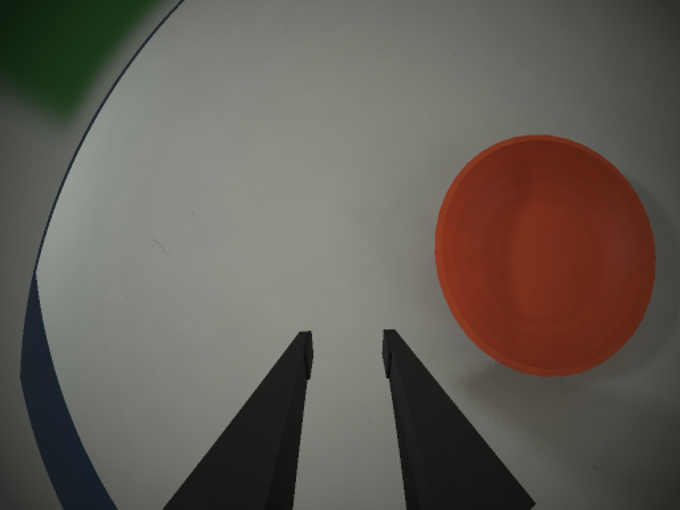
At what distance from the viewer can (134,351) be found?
22.0cm

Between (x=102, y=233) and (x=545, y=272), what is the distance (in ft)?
1.413

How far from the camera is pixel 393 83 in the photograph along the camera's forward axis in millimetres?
174

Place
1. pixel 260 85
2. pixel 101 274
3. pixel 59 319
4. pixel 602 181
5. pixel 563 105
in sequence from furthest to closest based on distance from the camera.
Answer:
1. pixel 59 319
2. pixel 101 274
3. pixel 260 85
4. pixel 563 105
5. pixel 602 181

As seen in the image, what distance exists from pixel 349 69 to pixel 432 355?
0.195 meters

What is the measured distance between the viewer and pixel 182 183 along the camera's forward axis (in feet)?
0.776

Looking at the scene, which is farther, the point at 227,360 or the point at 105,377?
the point at 105,377

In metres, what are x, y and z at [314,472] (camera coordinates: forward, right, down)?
(0.138, -0.014, 0.121)

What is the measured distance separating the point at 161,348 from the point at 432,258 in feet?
0.692

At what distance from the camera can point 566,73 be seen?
0.128m

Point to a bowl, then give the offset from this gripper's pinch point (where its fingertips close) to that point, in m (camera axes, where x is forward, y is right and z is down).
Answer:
(545,255), offset (0.005, 0.091, -0.033)

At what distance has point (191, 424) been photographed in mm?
177

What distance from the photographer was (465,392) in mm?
121

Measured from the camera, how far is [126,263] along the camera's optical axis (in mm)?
251

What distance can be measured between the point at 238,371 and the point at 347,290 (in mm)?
87

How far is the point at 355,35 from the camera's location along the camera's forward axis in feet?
0.657

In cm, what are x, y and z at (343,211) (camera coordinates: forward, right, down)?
(16.7, 0.2, -2.4)

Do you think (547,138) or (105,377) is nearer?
(547,138)
